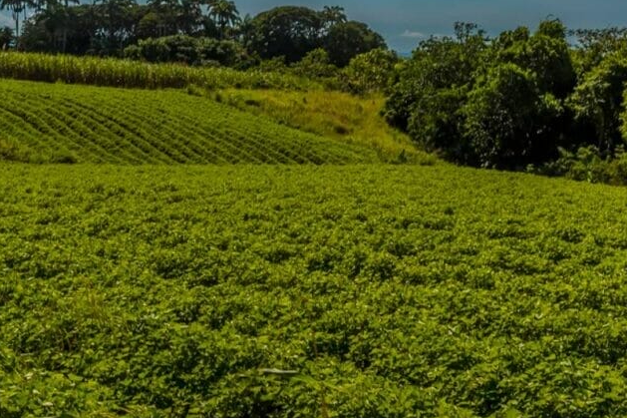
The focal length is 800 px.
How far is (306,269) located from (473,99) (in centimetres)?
3848

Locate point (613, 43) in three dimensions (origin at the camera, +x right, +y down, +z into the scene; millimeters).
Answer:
(20887, -11570, 56365)

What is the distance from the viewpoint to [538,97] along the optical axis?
163ft

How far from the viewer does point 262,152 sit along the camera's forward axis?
43.3 meters

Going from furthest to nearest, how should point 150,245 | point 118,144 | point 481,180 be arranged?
point 118,144 > point 481,180 > point 150,245

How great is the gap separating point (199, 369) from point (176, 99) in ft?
145

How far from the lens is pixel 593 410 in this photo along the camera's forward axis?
9.29 meters

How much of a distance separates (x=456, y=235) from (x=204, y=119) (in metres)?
30.7

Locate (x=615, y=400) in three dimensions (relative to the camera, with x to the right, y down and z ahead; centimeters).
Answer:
(345, 218, 948)

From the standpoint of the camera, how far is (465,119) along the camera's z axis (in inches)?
2103

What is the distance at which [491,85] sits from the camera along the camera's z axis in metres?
49.4

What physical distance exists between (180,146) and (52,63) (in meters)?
19.4

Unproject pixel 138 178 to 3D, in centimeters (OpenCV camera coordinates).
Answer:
(-630, -111, 2829)

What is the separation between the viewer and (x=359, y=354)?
1135 cm

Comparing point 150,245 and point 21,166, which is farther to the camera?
point 21,166

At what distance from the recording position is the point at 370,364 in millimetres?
11329

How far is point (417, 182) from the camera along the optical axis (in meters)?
28.8

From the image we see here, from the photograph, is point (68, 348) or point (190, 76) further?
point (190, 76)

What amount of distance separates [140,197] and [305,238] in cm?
766

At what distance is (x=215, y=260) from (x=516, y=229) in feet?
26.0

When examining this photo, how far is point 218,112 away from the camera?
51.0 meters

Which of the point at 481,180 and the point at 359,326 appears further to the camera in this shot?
the point at 481,180

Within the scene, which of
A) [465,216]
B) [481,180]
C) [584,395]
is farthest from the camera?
[481,180]
